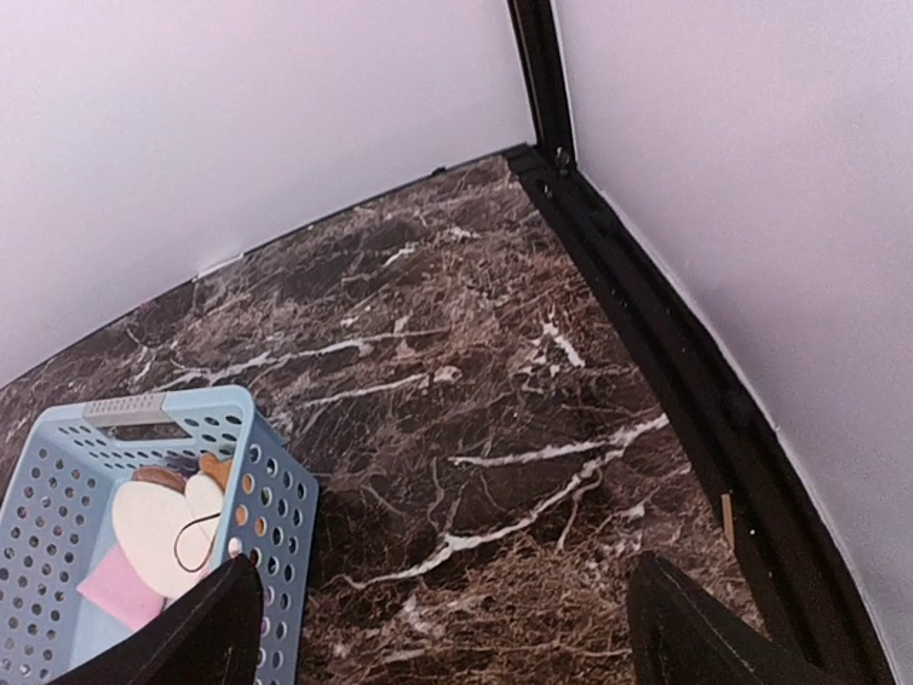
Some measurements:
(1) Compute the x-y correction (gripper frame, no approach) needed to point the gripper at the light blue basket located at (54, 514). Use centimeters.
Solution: left: 26.9 centimeters / down: 12.7 centimeters
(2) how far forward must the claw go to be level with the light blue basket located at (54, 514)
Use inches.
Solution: about 4.4 inches
